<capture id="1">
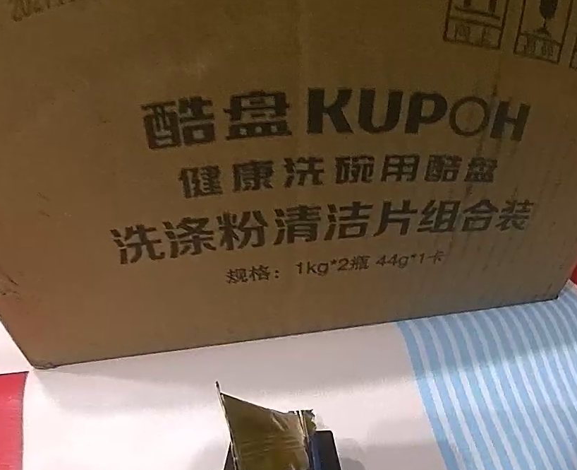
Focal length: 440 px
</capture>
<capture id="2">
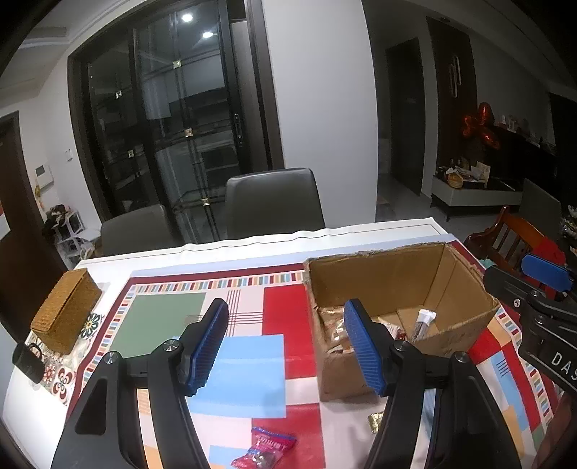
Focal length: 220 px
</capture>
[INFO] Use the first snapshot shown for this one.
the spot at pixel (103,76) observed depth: 3.4 inches
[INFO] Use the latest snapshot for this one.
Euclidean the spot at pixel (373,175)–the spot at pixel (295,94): 27.8 inches
